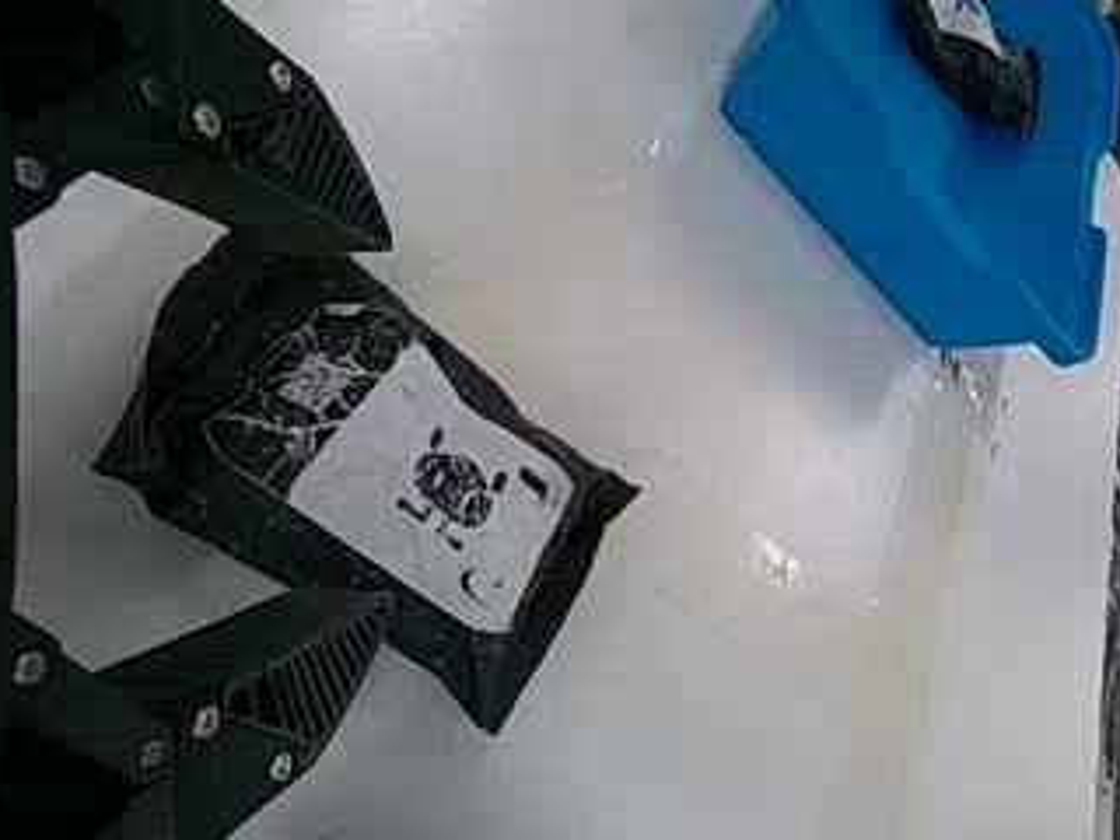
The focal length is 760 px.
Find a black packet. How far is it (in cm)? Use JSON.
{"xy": [323, 442], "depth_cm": 18.6}
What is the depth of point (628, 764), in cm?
25.0
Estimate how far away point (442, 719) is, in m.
0.217
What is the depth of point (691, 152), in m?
0.341
